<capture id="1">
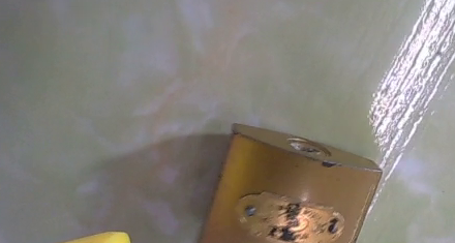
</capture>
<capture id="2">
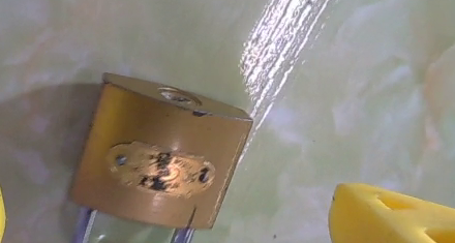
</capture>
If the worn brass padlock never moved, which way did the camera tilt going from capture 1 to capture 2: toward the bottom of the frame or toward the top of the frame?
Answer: toward the bottom of the frame
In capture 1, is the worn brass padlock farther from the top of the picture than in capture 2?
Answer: yes
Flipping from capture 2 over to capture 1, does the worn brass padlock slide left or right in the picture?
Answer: right
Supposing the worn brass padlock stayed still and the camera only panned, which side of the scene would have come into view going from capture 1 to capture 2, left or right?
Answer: right
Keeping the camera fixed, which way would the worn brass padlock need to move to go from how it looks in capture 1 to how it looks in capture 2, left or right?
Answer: left
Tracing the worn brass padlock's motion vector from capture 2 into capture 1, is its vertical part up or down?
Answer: down
